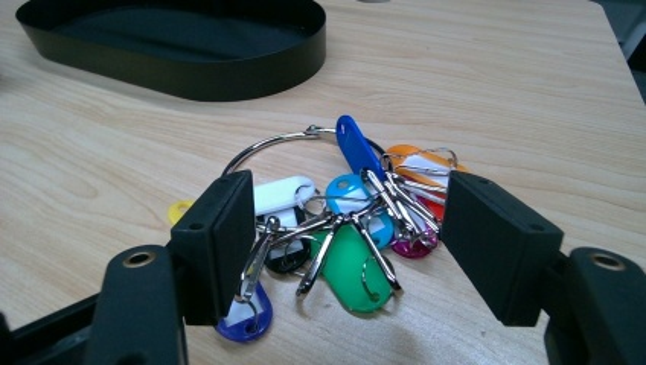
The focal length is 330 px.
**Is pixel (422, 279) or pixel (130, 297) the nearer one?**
pixel (130, 297)

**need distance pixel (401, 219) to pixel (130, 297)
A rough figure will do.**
107 millimetres

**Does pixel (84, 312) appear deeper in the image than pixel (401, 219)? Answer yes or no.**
no

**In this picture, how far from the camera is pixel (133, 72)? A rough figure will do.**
244 millimetres

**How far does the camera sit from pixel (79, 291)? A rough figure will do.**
134 millimetres

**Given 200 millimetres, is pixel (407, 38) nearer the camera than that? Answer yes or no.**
no

